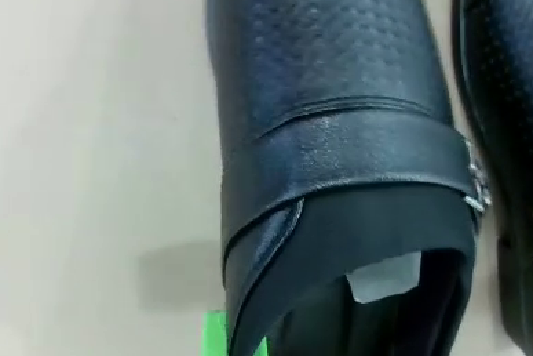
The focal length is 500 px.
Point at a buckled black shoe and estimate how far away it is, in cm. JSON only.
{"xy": [353, 192], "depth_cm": 10.8}
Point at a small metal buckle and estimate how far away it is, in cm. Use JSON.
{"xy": [481, 202], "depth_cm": 12.0}
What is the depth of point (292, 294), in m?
0.110
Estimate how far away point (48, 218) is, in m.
0.226
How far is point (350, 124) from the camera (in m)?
0.114
